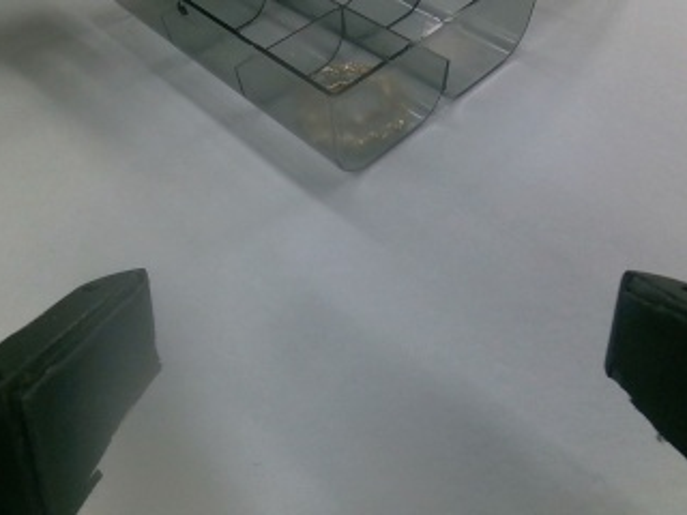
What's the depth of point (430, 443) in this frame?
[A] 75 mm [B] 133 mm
B
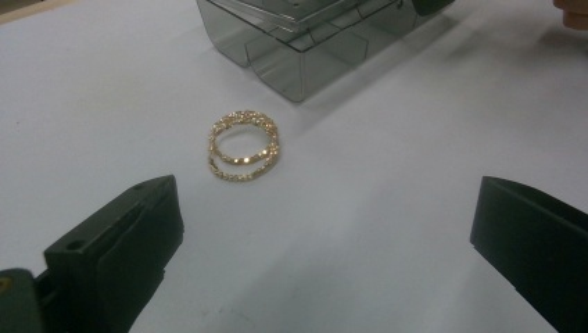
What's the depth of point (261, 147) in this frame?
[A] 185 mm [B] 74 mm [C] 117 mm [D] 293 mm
A
